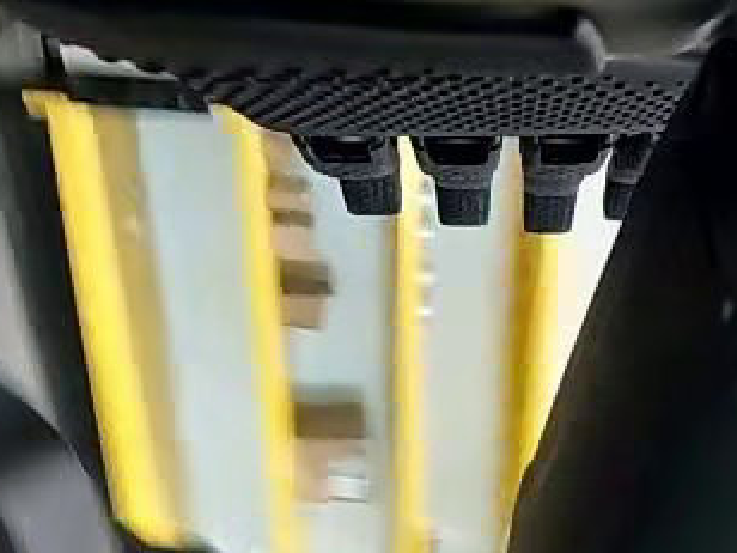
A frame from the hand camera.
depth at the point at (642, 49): 0.05 metres
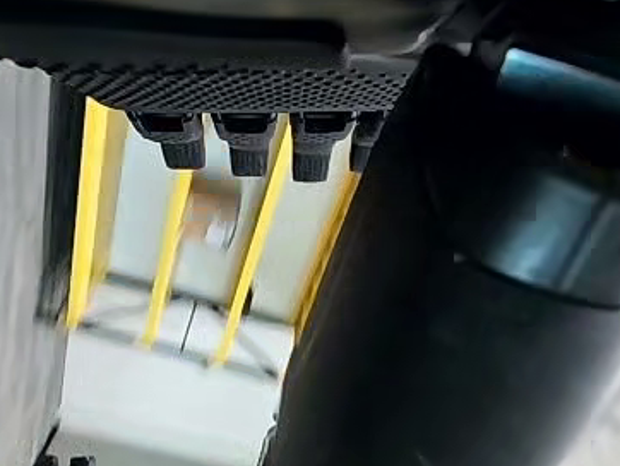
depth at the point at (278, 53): 0.06 metres
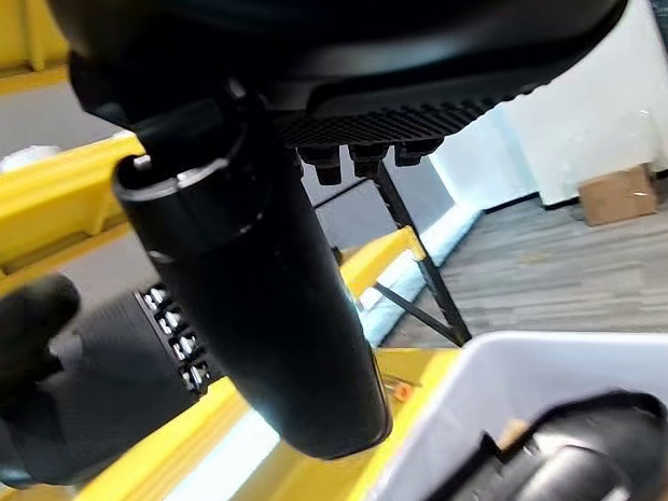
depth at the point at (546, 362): 0.37 metres
